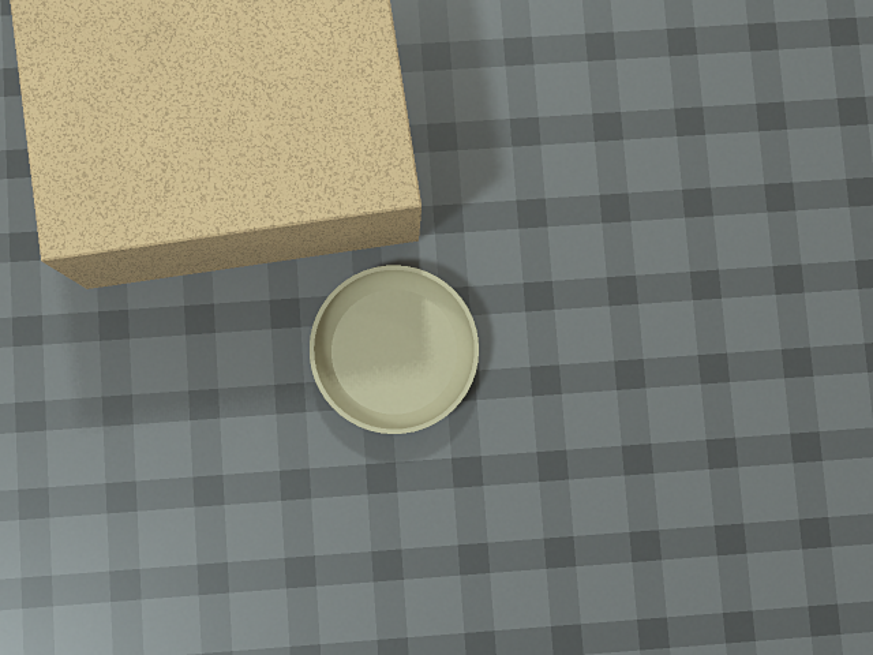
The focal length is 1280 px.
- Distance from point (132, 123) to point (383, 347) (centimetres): 13.8
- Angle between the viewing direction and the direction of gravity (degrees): 7
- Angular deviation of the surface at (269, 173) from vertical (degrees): 90
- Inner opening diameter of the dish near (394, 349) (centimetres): 6.6
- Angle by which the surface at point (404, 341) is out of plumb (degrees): 90
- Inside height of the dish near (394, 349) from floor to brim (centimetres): 1.0
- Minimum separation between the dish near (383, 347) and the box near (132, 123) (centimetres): 1.1
